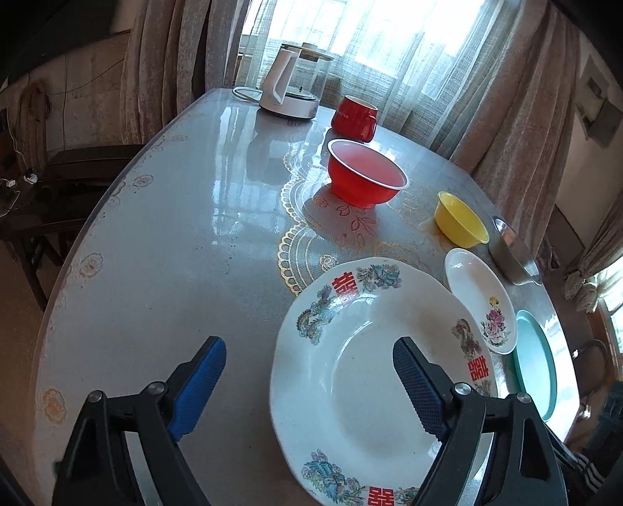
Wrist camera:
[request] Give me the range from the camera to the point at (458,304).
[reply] approx. 18.4 centimetres
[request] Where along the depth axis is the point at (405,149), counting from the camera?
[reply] approx. 57.1 centimetres
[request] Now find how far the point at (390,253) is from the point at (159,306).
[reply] approx. 23.3 centimetres
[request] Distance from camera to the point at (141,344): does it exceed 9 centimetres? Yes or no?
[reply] yes
